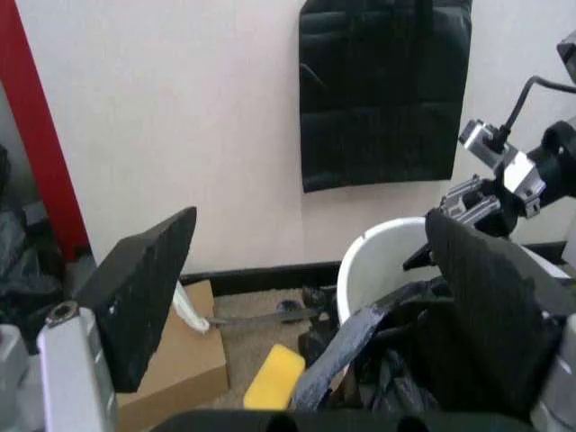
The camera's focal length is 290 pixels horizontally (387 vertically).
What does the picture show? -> Between two black gripper fingers, there is a white bin with black plastic, a yellow block and a cardboard box near a pale wall with a black sheet on it, and another robot gripper is at the right.
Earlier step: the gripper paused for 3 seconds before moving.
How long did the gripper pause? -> 3 seconds
Depth of the spot at (x=16, y=139) from the viewer (cm)? Answer in JSON. -> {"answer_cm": 70.7}
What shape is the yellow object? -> Rectangular block, rounded corners
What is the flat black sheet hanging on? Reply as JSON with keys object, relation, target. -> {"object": "black sheet", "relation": "on", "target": "wall"}
Pick the nearer of the bin seen at (x=382, y=261) and the spot at (x=481, y=75). Answer in JSON. -> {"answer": "bin seen at (x=382, y=261)"}
